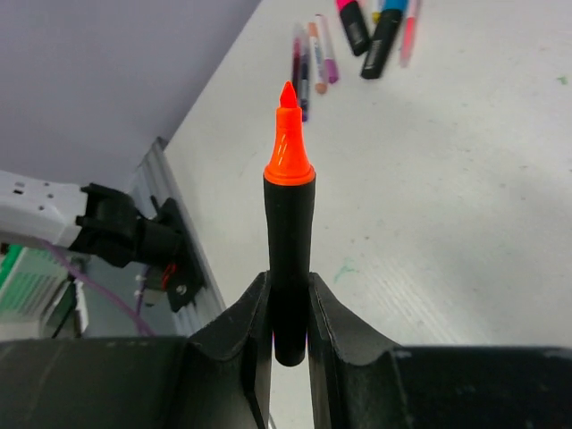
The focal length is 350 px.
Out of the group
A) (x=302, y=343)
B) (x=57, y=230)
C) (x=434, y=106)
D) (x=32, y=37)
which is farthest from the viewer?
(x=32, y=37)

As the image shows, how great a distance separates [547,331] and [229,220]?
0.367 metres

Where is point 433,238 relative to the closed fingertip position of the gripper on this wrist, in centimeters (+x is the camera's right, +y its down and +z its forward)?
(11.5, -0.3, 13.3)

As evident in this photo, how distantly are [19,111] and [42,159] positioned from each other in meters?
0.095

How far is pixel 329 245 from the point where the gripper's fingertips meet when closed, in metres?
0.205

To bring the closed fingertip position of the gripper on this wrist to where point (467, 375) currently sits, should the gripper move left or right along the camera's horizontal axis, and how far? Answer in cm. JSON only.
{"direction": "right", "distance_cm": 1.7}

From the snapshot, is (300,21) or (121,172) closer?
(300,21)

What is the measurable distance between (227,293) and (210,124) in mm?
306

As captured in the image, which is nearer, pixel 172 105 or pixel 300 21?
pixel 300 21

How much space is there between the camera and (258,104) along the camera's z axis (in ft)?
1.682

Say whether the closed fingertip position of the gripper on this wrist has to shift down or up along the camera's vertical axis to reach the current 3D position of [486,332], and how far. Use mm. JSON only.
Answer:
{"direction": "down", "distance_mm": 59}

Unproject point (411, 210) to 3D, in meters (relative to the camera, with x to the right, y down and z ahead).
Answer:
(0.102, -0.008, 0.303)

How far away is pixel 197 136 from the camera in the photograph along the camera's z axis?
2.023 feet

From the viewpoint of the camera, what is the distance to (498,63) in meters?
0.288

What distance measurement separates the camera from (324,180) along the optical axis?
38.1cm

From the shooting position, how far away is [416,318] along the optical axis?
0.894ft

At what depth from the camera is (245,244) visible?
44.2cm

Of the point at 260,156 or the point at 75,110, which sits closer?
the point at 260,156

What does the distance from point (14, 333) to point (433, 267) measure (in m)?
1.022

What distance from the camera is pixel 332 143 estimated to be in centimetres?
39.0

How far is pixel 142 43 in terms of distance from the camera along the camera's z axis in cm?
60.4

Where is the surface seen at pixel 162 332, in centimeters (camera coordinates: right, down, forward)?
(-18.9, 16.3, 50.4)

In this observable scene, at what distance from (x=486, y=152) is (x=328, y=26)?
0.950 ft

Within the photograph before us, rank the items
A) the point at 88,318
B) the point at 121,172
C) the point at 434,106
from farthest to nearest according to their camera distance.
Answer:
the point at 121,172
the point at 88,318
the point at 434,106

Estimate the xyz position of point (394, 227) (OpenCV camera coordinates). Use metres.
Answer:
(0.089, 0.006, 0.309)

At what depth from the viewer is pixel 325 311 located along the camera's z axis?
97mm

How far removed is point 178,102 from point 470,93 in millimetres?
565
